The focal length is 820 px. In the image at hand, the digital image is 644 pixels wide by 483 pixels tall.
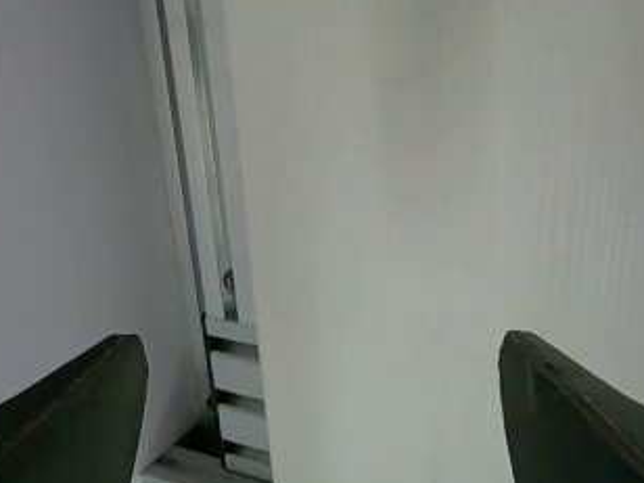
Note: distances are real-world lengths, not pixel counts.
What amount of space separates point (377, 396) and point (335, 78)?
128 mm

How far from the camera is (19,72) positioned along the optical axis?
319 mm

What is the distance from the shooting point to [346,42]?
280 millimetres

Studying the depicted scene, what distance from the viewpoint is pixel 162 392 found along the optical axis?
42.4 cm

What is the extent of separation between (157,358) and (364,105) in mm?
195

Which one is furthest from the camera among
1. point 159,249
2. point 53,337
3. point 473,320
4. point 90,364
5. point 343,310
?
point 159,249

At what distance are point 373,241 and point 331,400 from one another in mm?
78

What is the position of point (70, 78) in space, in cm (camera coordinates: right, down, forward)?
(-10.6, -6.9, 34.2)

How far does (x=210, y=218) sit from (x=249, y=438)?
0.110 m

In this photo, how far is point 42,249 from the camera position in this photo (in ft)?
1.123

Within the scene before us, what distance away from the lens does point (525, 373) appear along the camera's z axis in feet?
0.422

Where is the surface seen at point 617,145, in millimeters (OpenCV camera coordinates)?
(90, -29, 248)

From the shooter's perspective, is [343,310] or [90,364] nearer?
[90,364]

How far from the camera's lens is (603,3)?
23.6 centimetres

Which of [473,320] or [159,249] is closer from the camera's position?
[473,320]

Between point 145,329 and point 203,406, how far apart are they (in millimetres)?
57

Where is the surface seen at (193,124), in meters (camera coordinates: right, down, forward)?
(-0.055, -0.050, 0.350)

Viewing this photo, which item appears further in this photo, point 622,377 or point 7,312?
point 7,312

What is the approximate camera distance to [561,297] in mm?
275

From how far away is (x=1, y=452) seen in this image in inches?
3.50

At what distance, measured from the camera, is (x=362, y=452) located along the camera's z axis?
13.53 inches

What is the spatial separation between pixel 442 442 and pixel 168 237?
0.170 meters

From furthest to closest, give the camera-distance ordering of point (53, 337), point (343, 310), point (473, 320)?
point (53, 337) → point (343, 310) → point (473, 320)
